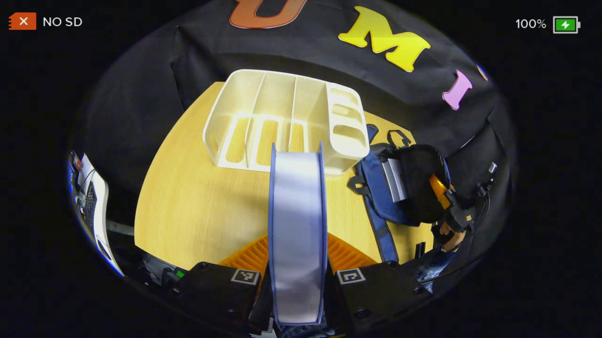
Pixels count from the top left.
I'd like the distance from the camera to the book at [297, 225].
(A) 10.1 centimeters (B) 6.8 centimeters
(A) 10.1 centimeters
From where this photo was taken, how far away is the surface at [311, 270]?
(A) 8.7 centimeters (B) 17.3 centimeters
(A) 8.7 centimeters
Checking: how far is the surface at [311, 270] from the bookshelf at [287, 119]?
(A) 46.4 centimeters (B) 23.3 centimeters
(A) 46.4 centimeters
The wooden table at [188, 211] further away than the bookshelf at [287, 119]?
(A) No (B) Yes
(A) No
Find the distance between the wooden table at [188, 211] and the book at [297, 225].
(A) 32.5 centimeters (B) 20.9 centimeters
(A) 32.5 centimeters
